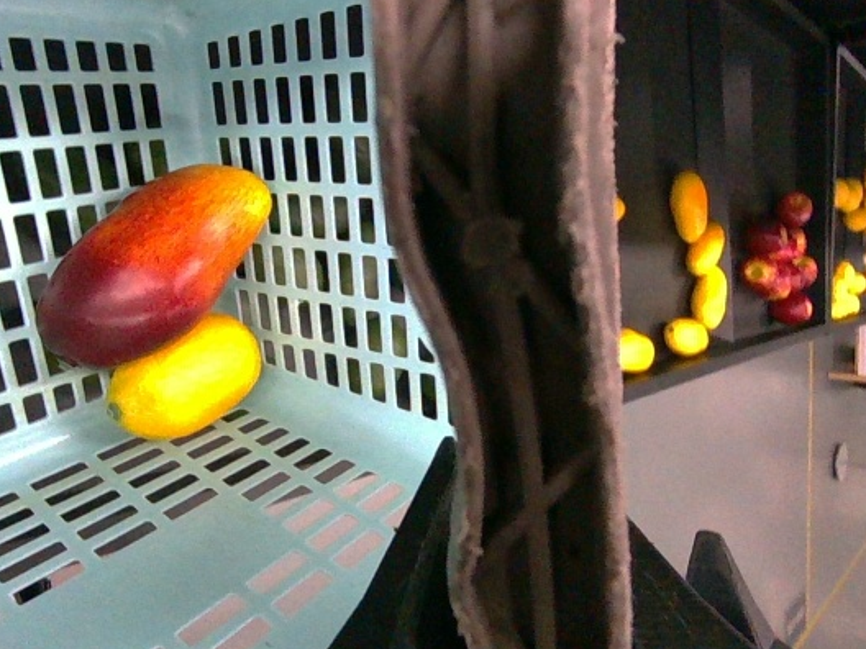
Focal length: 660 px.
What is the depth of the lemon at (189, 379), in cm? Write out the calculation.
True size ≈ 7.4 cm
Edges: (119, 420), (257, 341)
Size in the image = √((257 − 119)² + (420 − 341)²) = 159 px
Distance from the camera = focal length × true size / size in the image = 660 × 7.4 / 159 = 30.7 cm
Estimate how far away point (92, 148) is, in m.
0.293
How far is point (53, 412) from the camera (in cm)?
30.5
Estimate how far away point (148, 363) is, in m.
0.298
